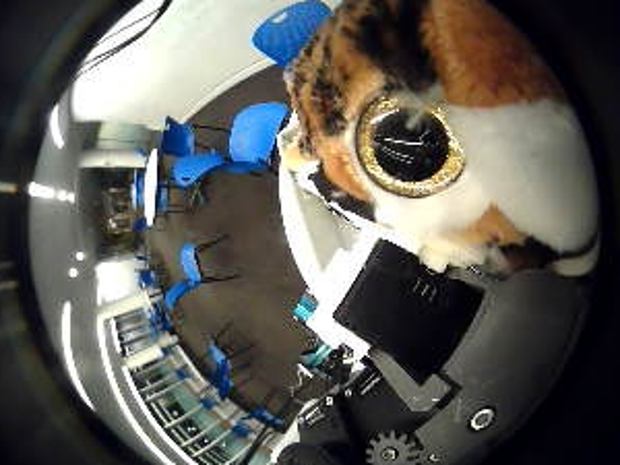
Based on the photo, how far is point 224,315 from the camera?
2.10m

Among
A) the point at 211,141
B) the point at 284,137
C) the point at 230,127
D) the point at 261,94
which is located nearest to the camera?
the point at 284,137

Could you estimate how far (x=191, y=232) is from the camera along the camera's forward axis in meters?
2.26

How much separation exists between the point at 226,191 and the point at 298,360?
2306 mm

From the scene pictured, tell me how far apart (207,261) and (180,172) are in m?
1.85

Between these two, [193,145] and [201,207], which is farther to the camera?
[201,207]

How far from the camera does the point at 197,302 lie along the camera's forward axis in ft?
8.17

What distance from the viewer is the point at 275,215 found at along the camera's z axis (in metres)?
1.48

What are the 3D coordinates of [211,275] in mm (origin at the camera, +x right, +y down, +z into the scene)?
(-1491, 666, 2083)

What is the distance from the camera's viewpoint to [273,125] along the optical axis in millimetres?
805

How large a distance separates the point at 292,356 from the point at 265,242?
1.47 metres

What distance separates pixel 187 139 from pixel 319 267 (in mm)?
1840

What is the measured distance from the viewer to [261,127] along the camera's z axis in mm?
836

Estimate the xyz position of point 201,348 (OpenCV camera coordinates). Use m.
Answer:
(-2.920, 3.117, 2.983)

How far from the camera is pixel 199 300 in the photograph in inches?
95.82

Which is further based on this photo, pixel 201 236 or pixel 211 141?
pixel 201 236

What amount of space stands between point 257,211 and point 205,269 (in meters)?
1.48

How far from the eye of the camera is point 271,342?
5.677 feet

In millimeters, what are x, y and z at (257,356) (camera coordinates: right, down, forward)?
(-819, 1909, 1921)

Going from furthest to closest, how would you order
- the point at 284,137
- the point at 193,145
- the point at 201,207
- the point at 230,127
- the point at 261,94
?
the point at 201,207 > the point at 230,127 > the point at 261,94 > the point at 193,145 > the point at 284,137

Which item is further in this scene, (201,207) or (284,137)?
(201,207)

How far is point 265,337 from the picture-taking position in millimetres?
1766

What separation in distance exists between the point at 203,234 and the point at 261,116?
6.423ft
